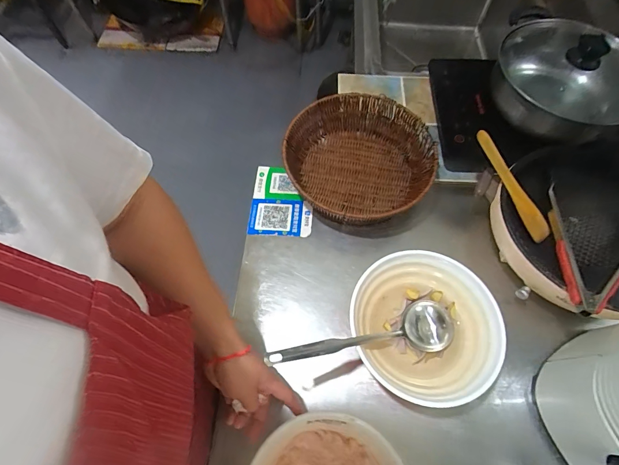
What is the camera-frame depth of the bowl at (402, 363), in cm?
51.9
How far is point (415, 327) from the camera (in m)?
0.450
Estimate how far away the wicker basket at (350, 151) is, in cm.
67.9
